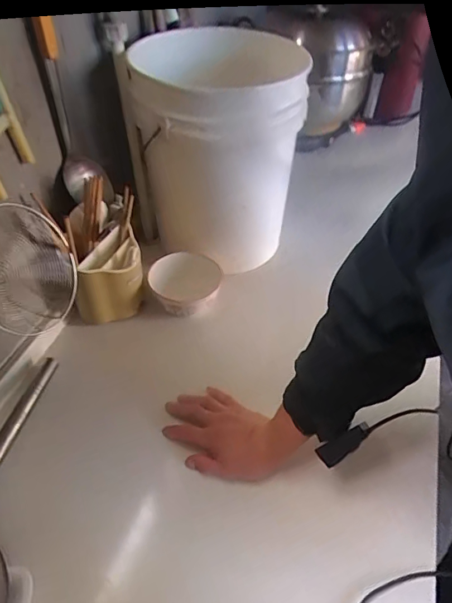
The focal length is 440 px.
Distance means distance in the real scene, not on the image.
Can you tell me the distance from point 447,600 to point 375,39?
1.26 m

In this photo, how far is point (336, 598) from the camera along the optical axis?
0.54 meters

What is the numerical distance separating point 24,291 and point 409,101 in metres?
1.29

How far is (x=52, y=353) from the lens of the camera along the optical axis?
681 millimetres

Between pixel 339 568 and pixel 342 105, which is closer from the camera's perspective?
pixel 339 568

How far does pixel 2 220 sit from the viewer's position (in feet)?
1.79

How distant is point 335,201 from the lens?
1.35 metres

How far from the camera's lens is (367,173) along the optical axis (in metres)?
1.37

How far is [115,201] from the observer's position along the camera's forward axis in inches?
27.01

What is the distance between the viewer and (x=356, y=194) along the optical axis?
138.2 centimetres

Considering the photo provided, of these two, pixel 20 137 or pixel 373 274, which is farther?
pixel 20 137

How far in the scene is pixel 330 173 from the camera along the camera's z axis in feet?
4.30

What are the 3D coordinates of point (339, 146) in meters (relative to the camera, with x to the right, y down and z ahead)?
(0.326, -0.445, 1.277)

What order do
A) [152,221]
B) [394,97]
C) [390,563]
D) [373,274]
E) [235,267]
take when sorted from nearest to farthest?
[373,274] → [390,563] → [235,267] → [152,221] → [394,97]

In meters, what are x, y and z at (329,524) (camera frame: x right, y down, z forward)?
(0.137, 0.295, 0.589)

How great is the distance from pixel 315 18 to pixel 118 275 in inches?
32.37

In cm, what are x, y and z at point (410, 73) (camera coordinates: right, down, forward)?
(56.3, -69.3, 135.2)

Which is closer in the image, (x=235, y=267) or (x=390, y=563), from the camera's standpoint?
(x=390, y=563)

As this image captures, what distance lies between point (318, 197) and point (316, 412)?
0.93 metres

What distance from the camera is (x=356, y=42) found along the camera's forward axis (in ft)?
3.54

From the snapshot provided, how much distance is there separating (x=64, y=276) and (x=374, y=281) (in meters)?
0.42

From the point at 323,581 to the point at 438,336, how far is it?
40.7 centimetres

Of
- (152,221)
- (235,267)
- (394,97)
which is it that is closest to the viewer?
(235,267)
